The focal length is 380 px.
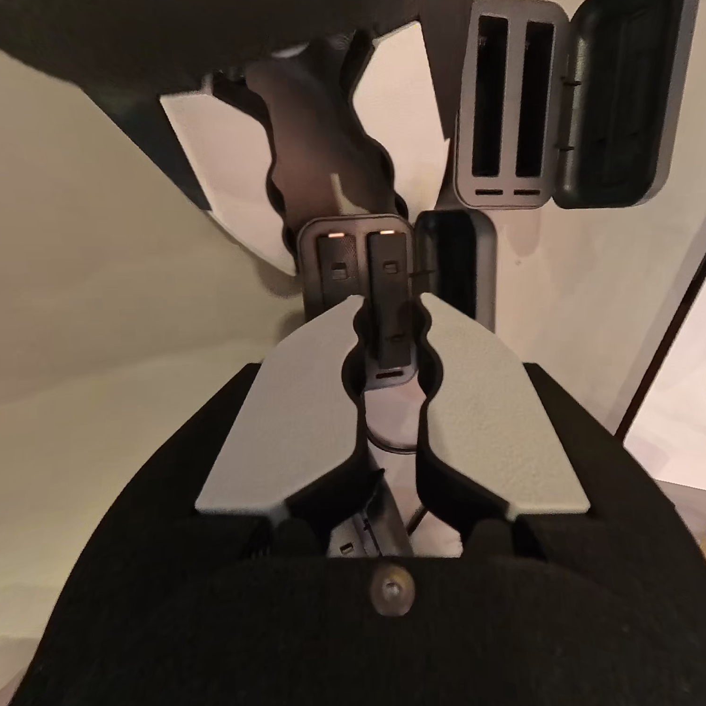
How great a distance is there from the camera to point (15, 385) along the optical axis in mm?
201

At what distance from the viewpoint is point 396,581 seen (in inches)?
2.13

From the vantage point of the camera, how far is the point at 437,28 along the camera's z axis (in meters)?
0.100

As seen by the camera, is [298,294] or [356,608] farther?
[298,294]

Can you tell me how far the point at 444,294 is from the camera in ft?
0.477

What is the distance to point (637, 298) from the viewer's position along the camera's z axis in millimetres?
229

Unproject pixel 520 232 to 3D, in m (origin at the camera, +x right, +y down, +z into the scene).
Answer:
(0.097, -0.071, 0.205)

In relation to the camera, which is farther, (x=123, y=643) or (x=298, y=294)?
(x=298, y=294)

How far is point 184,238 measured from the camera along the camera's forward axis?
0.187m

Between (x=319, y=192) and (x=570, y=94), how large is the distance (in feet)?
0.389

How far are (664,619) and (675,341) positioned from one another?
268mm

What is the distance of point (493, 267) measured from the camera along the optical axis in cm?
12.0

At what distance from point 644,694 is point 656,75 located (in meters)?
0.163

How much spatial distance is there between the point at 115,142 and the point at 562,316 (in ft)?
0.827

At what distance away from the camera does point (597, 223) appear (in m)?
0.209

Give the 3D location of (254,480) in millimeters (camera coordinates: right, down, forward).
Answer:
(-17, 22, 72)

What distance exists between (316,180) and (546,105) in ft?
0.352

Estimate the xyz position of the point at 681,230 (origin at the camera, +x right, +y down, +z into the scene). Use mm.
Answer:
(212, -80, 217)

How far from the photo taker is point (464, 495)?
0.068 meters

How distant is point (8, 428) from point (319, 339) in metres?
0.191
